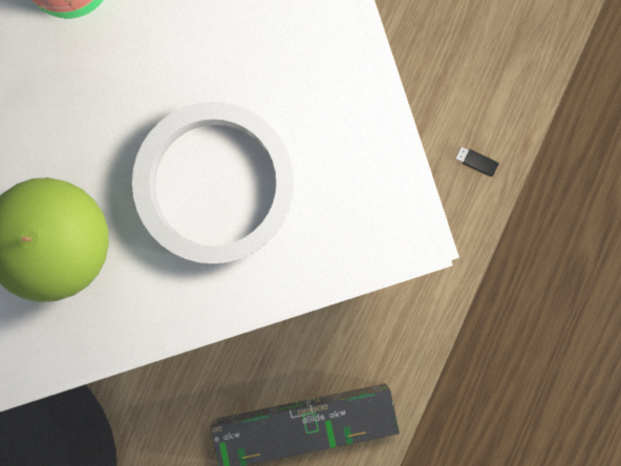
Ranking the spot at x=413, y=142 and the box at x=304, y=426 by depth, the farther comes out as the box at x=304, y=426.
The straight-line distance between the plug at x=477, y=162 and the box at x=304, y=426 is 0.339 m.
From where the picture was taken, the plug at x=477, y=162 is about 0.937 m away.
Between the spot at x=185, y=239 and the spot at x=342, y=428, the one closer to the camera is the spot at x=185, y=239.
